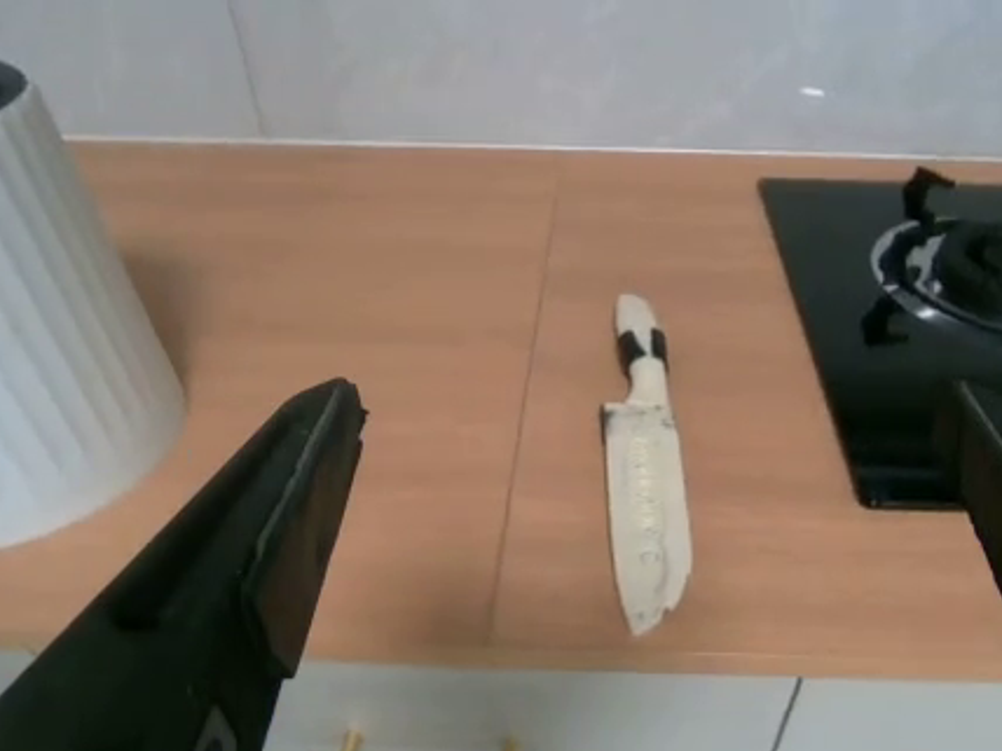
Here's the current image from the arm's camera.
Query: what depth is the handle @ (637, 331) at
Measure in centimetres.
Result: 49.5
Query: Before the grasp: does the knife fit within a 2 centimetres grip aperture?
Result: no
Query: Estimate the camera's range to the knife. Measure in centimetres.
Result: 37.9
